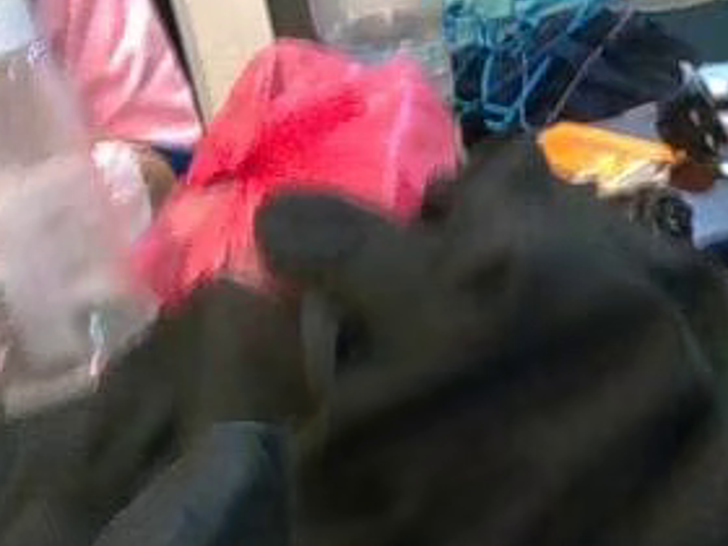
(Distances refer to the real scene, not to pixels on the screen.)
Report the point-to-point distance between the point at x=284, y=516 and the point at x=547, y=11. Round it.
130 cm

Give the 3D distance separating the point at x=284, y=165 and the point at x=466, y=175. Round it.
22 cm

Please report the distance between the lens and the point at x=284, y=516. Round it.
11 cm

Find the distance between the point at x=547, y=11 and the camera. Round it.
134 cm

